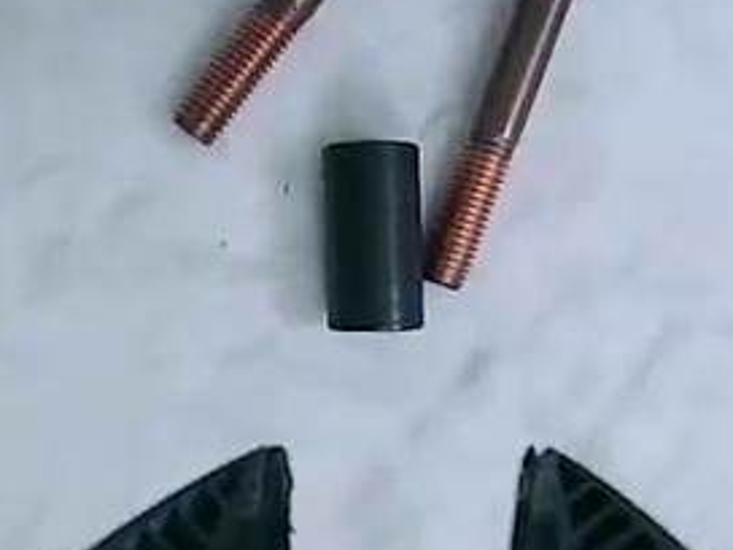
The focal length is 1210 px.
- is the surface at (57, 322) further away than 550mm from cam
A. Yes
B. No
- B
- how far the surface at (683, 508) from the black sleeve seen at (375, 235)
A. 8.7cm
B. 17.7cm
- A
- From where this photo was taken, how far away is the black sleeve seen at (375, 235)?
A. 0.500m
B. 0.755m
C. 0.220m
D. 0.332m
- C
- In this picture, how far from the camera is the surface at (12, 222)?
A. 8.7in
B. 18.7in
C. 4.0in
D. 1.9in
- A
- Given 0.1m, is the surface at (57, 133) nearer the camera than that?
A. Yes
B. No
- B
